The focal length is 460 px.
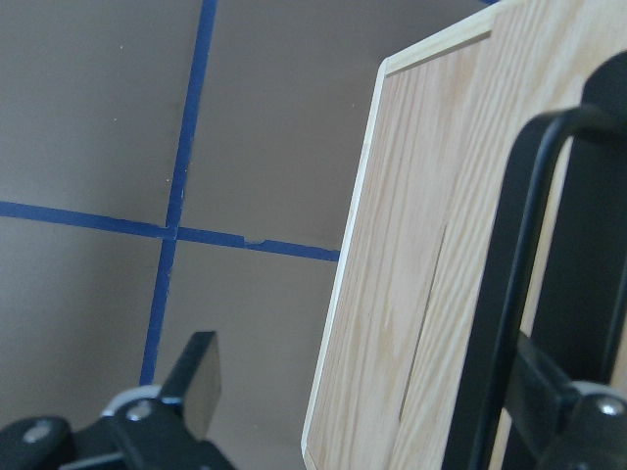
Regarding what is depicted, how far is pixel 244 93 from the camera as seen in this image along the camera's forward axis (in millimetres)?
337

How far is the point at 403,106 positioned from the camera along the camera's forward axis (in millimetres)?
310

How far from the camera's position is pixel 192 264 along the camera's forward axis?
0.35 meters

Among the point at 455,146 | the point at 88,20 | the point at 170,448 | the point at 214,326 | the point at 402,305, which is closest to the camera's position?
the point at 170,448

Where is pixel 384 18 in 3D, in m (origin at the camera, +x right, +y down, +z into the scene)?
(0.049, -0.168, 0.356)

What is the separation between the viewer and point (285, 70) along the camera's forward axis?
34.2 cm

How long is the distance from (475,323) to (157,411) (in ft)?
0.29

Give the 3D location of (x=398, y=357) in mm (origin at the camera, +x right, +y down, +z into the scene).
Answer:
(44, 72, 264)

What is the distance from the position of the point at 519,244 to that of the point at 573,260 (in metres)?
0.03

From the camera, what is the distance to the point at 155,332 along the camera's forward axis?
347 mm

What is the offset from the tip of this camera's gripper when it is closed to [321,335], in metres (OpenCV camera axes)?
(-0.011, 0.047, 0.227)

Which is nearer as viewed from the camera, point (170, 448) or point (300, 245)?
point (170, 448)

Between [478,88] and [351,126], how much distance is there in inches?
5.72

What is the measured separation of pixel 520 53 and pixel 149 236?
10.41 inches

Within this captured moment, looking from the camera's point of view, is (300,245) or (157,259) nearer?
(157,259)

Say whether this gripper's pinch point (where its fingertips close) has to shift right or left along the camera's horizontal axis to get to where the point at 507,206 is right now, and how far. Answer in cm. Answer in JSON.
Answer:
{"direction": "right", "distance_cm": 4.1}

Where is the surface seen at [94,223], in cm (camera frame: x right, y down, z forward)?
(-16.0, -0.7, 32.3)

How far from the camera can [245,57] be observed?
0.33m

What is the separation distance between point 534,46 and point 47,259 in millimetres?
323

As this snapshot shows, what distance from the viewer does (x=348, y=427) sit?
1.020 feet

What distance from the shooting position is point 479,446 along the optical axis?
0.428 ft

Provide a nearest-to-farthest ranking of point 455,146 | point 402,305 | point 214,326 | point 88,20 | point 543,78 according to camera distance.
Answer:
point 543,78, point 455,146, point 402,305, point 88,20, point 214,326

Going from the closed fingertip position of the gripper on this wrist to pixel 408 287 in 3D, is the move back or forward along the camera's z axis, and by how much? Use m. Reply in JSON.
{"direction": "forward", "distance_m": 0.106}

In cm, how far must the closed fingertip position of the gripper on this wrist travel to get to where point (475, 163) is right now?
11.6

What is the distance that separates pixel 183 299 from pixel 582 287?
0.923 ft

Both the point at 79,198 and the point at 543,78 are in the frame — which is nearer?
the point at 543,78

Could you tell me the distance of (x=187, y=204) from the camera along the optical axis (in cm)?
33.9
